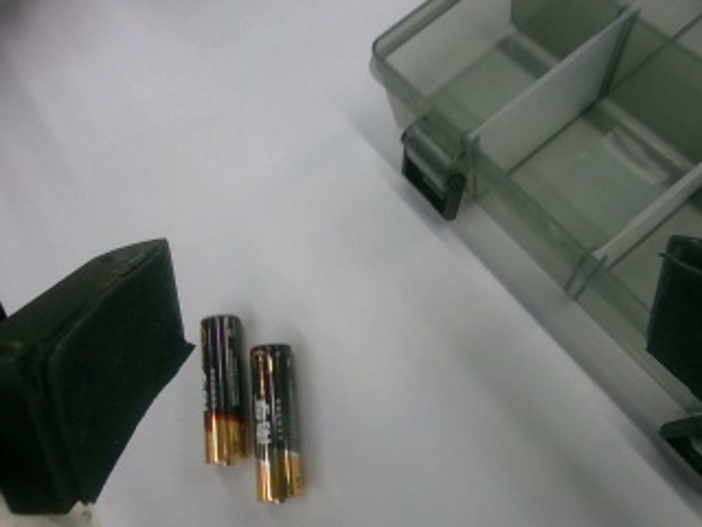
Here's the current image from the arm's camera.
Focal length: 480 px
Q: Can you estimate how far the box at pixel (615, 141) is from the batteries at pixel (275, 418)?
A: It comes to 15.3 cm.
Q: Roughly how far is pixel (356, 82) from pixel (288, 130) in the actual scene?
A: The distance is about 3.5 cm.
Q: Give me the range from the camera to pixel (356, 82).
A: 20.2 cm, roughly.
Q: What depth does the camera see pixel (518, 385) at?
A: Approximately 15.0 cm.
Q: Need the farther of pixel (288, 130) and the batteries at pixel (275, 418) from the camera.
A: Pixel (288, 130) sits farther back.
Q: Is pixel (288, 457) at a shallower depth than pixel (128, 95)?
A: Yes
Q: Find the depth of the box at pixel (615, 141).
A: Close to 16.6 cm.
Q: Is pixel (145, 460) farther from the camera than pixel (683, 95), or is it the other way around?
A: It would be pixel (145, 460).
